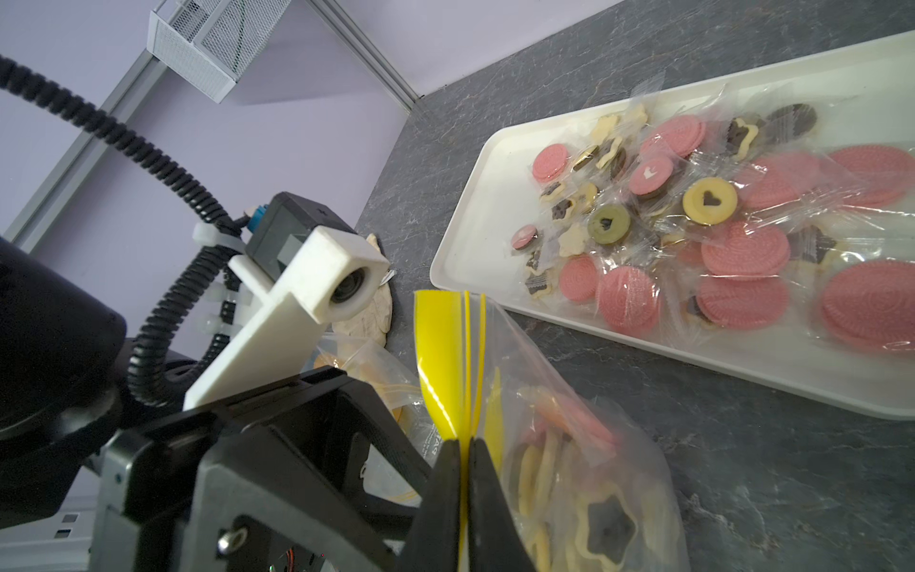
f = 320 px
On which side should I place a label so it stays clear of the white tray near 773,356, right or left? -> left
Counting everything to the gripper's right as seen by the camera, is the pink cookie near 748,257 one of the things counted? -> yes
Would pulling the pink cookie to the left bring it closer to the centre of the photo? -> yes
